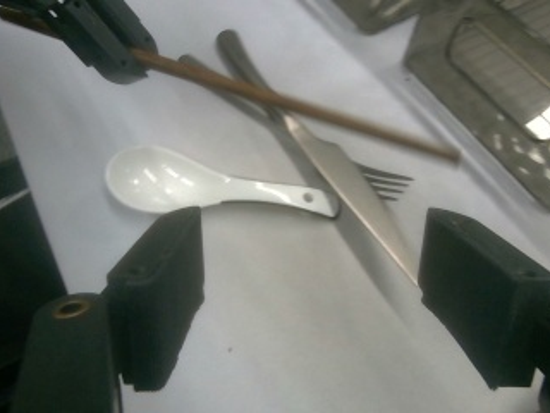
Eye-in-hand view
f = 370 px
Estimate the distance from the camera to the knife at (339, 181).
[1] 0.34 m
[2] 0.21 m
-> [2]
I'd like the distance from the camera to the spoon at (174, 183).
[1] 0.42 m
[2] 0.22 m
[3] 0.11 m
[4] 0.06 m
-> [2]
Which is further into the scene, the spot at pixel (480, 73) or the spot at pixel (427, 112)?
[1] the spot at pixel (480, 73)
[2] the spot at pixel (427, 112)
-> [2]
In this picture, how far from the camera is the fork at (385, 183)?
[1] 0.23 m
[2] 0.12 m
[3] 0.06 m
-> [1]
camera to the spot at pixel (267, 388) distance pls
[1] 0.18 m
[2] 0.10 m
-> [1]
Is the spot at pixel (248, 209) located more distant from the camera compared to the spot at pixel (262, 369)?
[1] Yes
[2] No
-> [1]
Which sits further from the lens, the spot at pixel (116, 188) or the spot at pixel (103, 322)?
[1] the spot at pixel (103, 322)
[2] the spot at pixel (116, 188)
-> [2]
